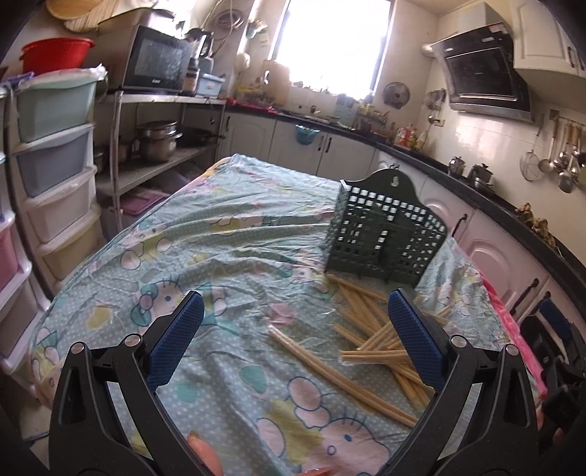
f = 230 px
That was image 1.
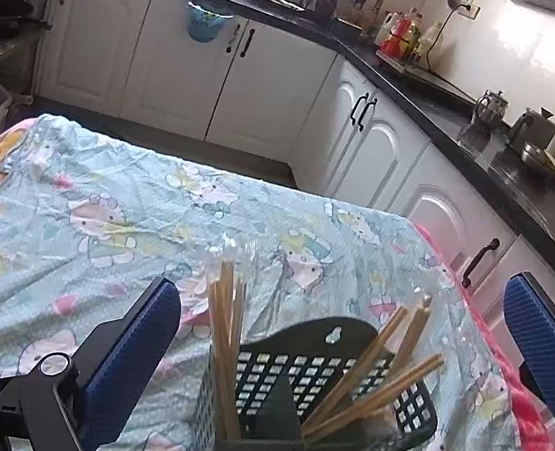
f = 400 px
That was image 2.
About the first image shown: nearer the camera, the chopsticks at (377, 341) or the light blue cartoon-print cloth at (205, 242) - the chopsticks
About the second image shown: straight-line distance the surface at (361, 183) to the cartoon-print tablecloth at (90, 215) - 93.5 centimeters
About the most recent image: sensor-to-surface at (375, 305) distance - 55.2 centimeters
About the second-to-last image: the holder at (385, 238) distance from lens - 30.4 centimeters
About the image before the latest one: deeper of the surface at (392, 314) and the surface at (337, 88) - the surface at (337, 88)
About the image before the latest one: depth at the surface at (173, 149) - 100.7 centimeters
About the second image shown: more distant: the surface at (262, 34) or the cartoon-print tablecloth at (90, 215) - the surface at (262, 34)
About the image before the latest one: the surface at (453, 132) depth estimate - 136.6 centimeters
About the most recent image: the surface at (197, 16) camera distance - 130.0 centimeters
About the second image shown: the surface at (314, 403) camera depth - 33.3 centimeters
